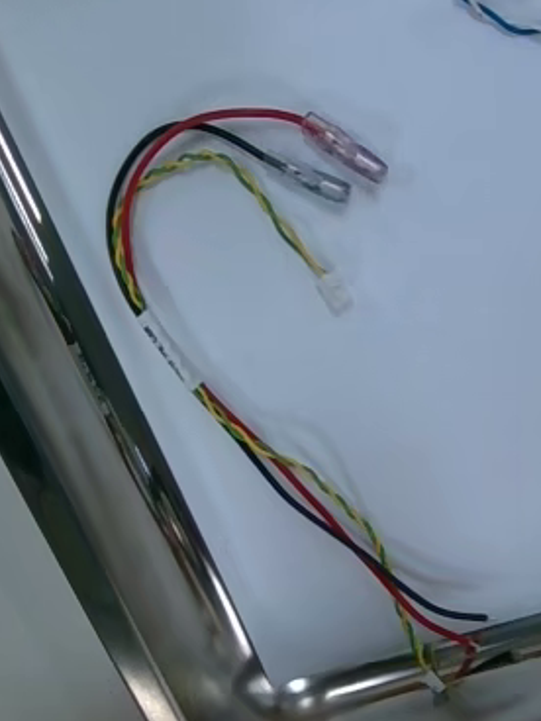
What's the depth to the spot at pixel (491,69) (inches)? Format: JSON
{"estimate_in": 6.9}

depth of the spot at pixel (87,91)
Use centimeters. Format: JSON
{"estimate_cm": 19.6}

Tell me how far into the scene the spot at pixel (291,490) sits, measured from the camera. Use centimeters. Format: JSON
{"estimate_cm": 21.0}

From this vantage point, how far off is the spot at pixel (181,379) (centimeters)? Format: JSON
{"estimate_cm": 20.9}

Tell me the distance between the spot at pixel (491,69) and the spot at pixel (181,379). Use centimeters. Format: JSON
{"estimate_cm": 10.7}

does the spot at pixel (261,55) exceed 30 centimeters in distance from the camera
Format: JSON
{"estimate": false}

